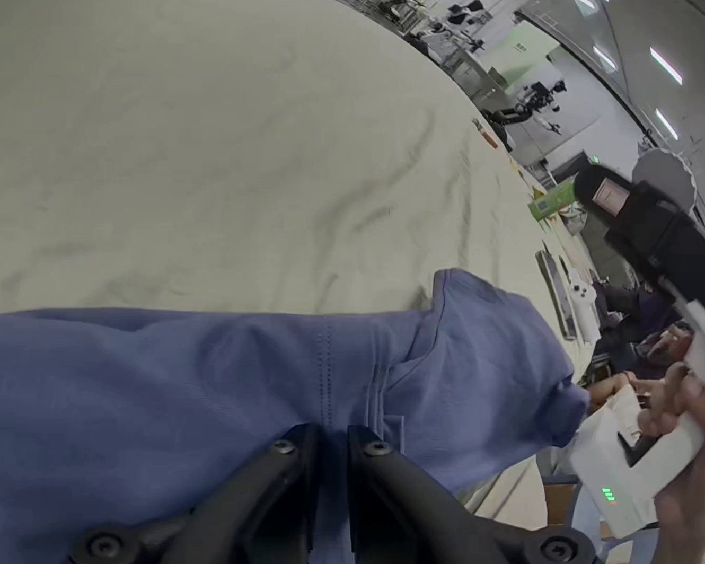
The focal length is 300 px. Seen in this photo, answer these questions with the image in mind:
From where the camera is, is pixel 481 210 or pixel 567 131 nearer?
pixel 481 210

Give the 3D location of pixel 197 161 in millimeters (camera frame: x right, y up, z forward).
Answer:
(-85, 68, 144)

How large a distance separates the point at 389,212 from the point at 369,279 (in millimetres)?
71

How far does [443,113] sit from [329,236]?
47.6cm

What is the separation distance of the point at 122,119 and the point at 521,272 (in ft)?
1.48

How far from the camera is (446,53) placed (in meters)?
4.10

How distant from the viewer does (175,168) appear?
13.4cm

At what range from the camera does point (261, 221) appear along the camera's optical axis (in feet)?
0.51

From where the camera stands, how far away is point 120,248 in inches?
3.99

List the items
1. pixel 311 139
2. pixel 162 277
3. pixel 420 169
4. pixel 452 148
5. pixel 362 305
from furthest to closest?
pixel 452 148, pixel 420 169, pixel 311 139, pixel 362 305, pixel 162 277

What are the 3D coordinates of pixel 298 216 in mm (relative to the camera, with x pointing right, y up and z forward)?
(-32, 39, 172)

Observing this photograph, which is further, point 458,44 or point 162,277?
point 458,44

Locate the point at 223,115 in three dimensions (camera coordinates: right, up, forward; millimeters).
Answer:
(-85, 114, 171)

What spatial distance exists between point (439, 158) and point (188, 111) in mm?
299

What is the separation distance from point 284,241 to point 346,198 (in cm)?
6.8

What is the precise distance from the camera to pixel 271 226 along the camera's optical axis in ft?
0.51

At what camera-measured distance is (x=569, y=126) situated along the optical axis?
328.8cm

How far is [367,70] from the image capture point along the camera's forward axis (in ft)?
1.25

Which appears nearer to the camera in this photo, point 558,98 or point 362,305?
point 362,305

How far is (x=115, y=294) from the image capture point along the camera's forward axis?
9.4 cm

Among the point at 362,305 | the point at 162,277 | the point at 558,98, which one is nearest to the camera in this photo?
the point at 162,277

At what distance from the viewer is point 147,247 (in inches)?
4.31

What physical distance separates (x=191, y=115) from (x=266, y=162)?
0.198 feet
